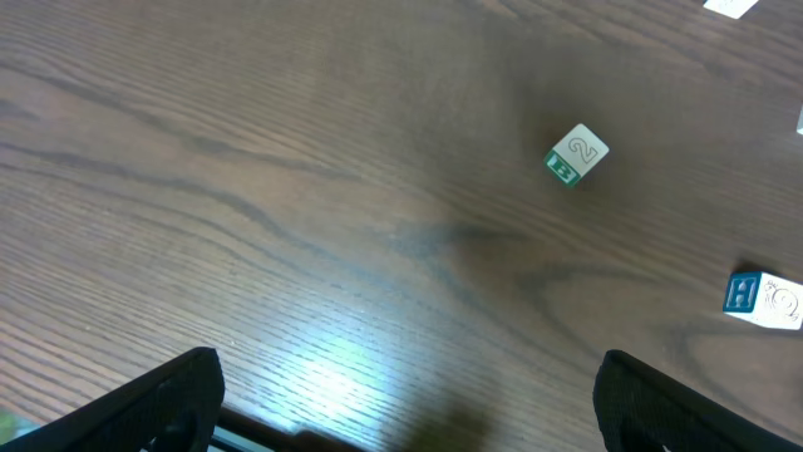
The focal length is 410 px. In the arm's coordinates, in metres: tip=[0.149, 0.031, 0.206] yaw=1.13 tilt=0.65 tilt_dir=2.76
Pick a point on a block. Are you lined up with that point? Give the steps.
Block: pixel (762, 296)
Spot straight below the gripper: (414, 325)
Offset right in the image ≈ 0.234 m
Offset up in the image ≈ 0.023 m
Image right, in the arm's axes = (cos(yaw), sin(yaw)) = (cos(1.13), sin(1.13)) = (0.427, 0.904)
Image up, in the arm's axes = (-sin(yaw), cos(yaw)) = (-0.904, 0.427)
Move = offset right × image right + offset up × image up = 0.234 × (0.427, 0.904) + 0.023 × (-0.904, 0.427) = (0.079, 0.221) m
New position = tip + move = (0.149, 0.031) + (0.079, 0.221) = (0.228, 0.252) m
Distance to move = √(0.079² + 0.221²) = 0.235 m
Lined up (within 0.02 m)? 0.235 ≥ 0.02, so no
